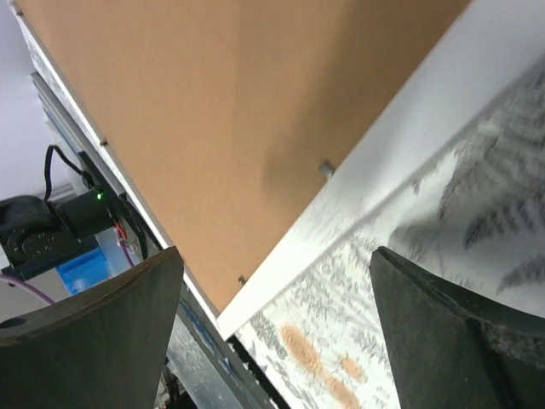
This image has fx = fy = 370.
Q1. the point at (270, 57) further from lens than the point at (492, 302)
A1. Yep

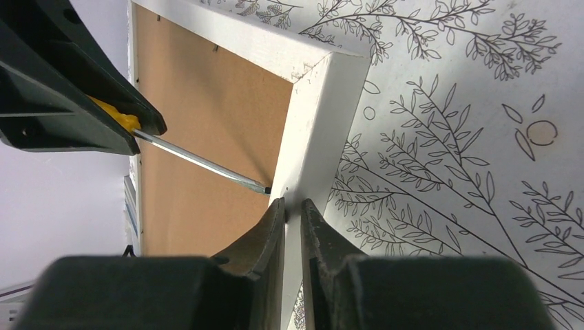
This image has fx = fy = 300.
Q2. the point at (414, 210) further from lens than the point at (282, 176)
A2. Nope

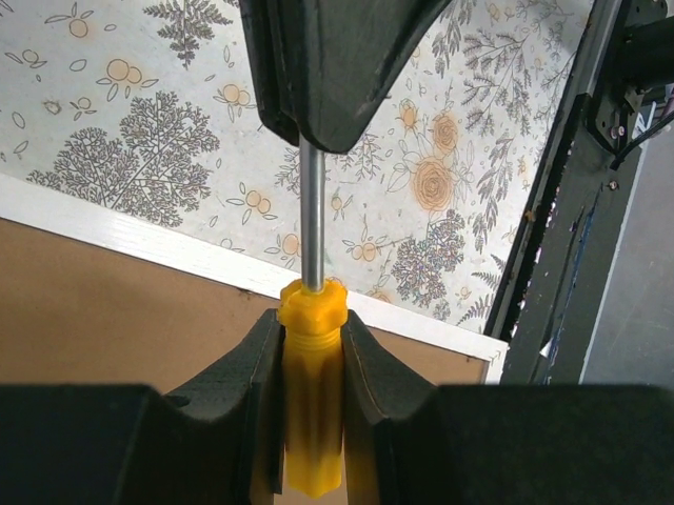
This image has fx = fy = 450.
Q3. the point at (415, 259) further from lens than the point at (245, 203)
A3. Yep

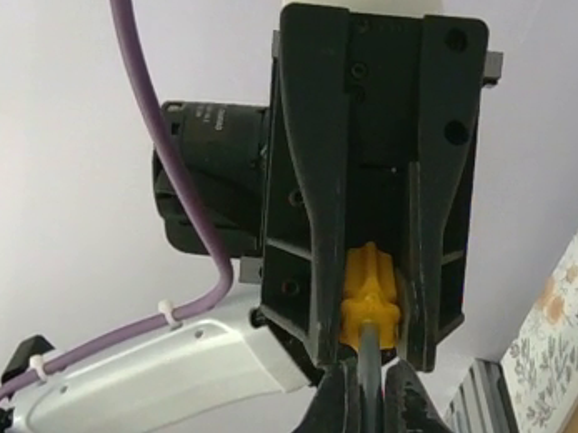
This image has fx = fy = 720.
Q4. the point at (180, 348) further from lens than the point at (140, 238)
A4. Nope

